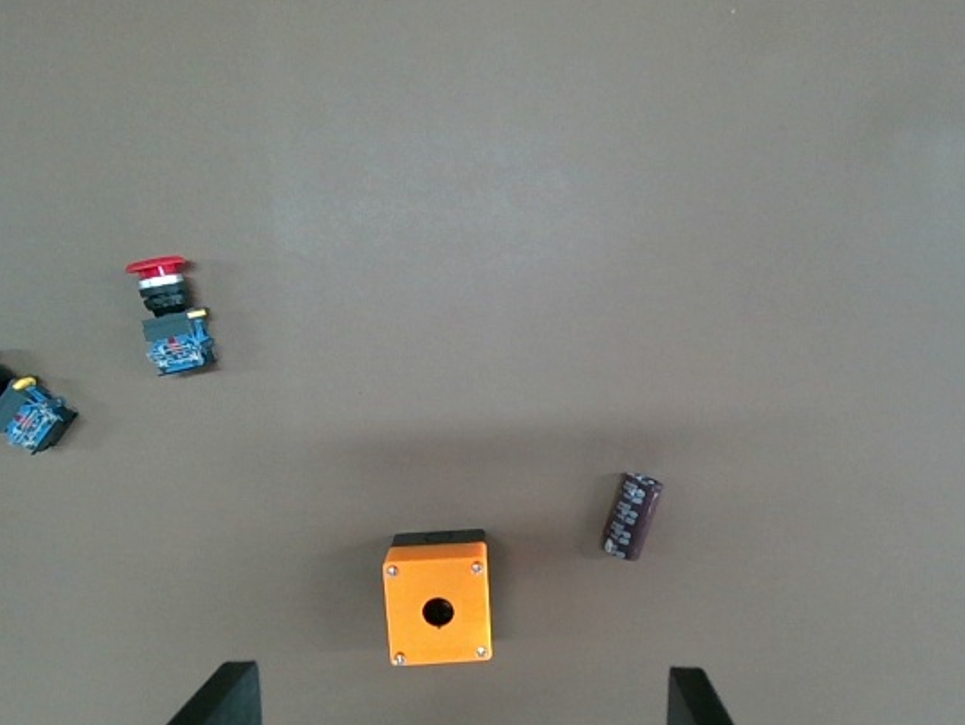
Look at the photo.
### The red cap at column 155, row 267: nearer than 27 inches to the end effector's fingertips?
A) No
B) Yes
B) Yes

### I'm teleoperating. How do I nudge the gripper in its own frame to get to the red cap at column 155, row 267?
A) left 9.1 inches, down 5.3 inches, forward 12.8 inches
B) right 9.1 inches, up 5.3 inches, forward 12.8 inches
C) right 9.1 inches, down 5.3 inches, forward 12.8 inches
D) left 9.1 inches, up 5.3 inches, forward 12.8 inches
D) left 9.1 inches, up 5.3 inches, forward 12.8 inches

